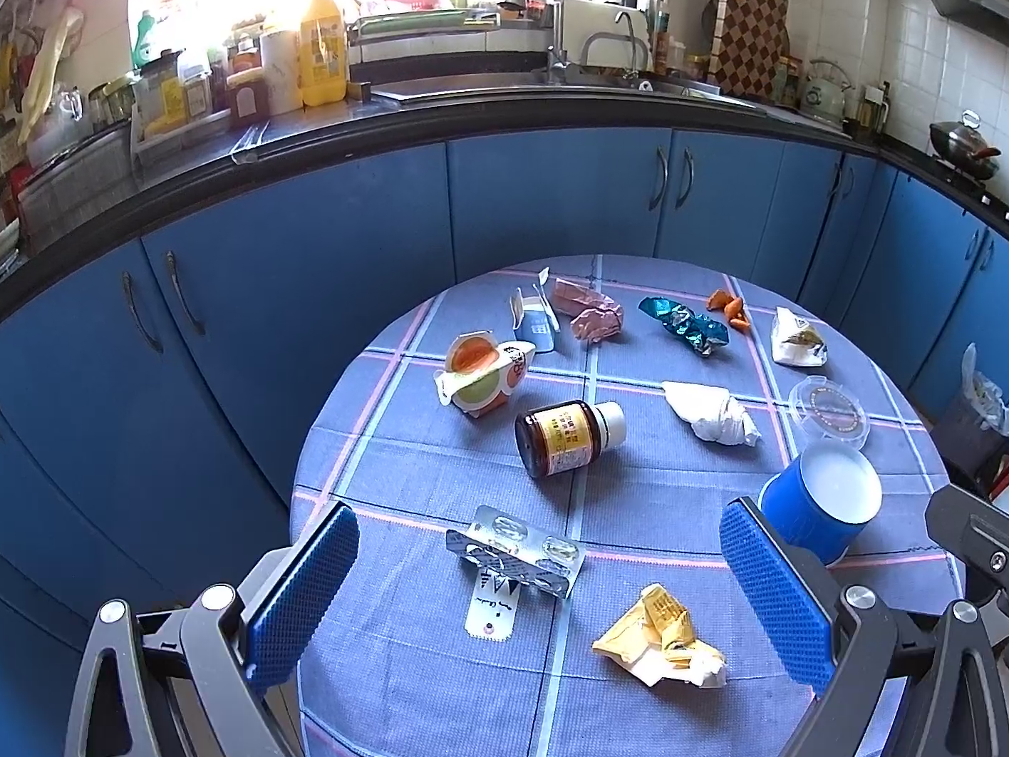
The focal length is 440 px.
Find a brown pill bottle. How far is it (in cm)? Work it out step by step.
Pixel: (563, 438)
Endpoints: (562, 402), (580, 467)
Size in the image = sqrt((580 - 562)**2 + (467 - 402)**2) = 67 px
Actual size ~ 4.3 cm
Depth = focal length * actual size / size in the image = 440 * 4.3 / 67 = 28.2 cm
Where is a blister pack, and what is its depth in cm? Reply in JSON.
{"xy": [515, 556], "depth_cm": 22.1}
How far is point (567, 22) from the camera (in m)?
0.754
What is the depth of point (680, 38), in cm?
96.0
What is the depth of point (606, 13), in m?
0.768
